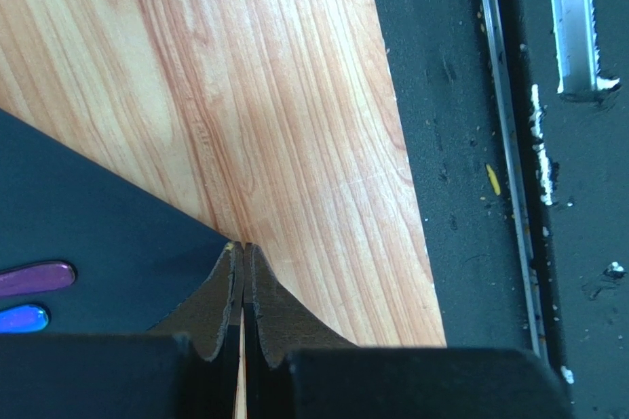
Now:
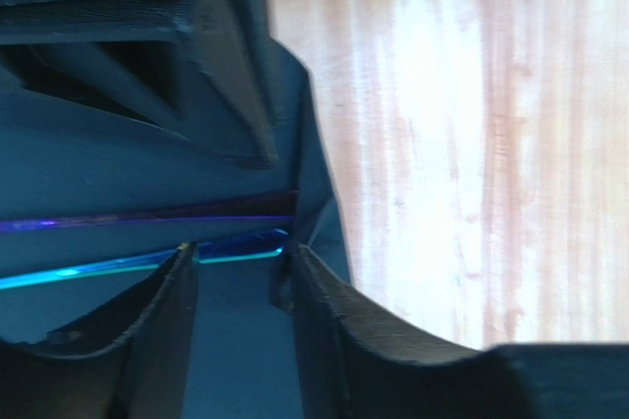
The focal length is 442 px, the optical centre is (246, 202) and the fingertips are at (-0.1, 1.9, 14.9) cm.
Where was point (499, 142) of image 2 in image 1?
[198, 129]
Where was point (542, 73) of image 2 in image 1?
[221, 37]
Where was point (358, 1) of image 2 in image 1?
out of view
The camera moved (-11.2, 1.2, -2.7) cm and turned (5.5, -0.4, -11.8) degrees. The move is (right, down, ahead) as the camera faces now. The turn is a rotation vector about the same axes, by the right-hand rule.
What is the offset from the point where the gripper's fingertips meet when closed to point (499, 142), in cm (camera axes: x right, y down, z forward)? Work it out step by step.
In image 1: (198, 129)
Lens distortion: small
With the camera's turn undone = (198, 129) rotated by (-5.5, 0.4, 11.8) degrees = (213, 164)
Parallax in x = 213 - 499 = -286 px
Pixels from centre = 213 - 246 = -33 px
Depth = (focal length · move right - pixels from centre · move ahead) / parallax = (442 · (-11.2) - (-33) · (-2.7)) / (-286) = (-4950.4 - 89.1) / (-286) = -5039.5 / (-286) = 17.6 cm
Right of the camera ≈ 10.2 cm
Down from the camera ≈ -2.5 cm
Offset = (right, down, depth) - fingertips = (10.2, -2.5, 17.6) - (-0.1, 1.9, 14.9) = (10.3, -4.4, 2.7) cm
Would closing now pinch that exact spot? no
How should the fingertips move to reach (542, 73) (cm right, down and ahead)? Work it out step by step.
In image 1: (221, 37)
Lens distortion: small
With the camera's turn undone = (221, 37) rotated by (-5.5, 0.4, 11.8) degrees = (254, 82)
Parallax in x = 254 - 542 = -288 px
Pixels from centre = 254 - 246 = 8 px
Depth = (focal length · move right - pixels from centre · move ahead) / parallax = (442 · (-11.2) - 8 · (-2.7)) / (-288) = (-4950.4 - (-21.6)) / (-288) = -4928.8 / (-288) = 17.1 cm
Right of the camera ≈ 11.6 cm
Down from the camera ≈ -5.1 cm
Offset = (right, down, depth) - fingertips = (11.6, -5.1, 17.1) - (-0.1, 1.9, 14.9) = (11.7, -7.0, 2.2) cm
Would closing now pinch that exact spot? no
